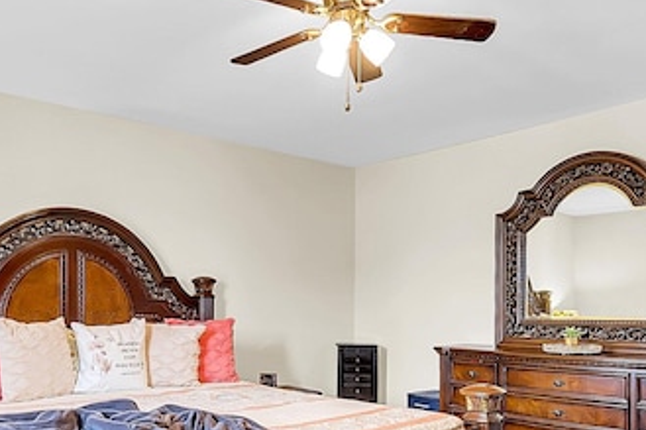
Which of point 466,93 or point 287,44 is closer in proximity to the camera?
point 287,44

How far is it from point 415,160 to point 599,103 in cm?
159

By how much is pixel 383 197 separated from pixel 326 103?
177 cm

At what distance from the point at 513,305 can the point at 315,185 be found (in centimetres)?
197

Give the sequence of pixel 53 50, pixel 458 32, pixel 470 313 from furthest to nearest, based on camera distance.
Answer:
pixel 470 313 → pixel 53 50 → pixel 458 32

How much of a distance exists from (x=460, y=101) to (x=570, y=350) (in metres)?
1.69

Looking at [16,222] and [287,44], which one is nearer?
[287,44]

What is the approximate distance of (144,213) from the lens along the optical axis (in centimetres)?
452

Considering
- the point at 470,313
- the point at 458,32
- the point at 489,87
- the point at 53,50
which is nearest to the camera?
the point at 458,32

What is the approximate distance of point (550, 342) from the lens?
4470 millimetres

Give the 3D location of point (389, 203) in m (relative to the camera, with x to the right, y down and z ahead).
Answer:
(0.56, -0.09, 5.78)

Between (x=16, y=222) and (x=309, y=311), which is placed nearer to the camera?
(x=16, y=222)

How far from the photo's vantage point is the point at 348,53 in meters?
2.68

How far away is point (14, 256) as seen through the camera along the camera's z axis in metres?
3.72

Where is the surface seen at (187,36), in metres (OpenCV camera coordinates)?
(-0.67, -0.86, 3.18)

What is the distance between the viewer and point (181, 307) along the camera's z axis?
177 inches

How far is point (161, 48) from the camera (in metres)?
3.30

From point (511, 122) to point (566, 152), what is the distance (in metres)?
0.41

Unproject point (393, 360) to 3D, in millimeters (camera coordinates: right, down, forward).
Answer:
(593, 1256, 5583)

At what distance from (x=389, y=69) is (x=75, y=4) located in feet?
5.57

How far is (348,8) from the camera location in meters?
2.48

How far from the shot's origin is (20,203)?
3901 millimetres

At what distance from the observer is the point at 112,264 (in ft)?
13.6
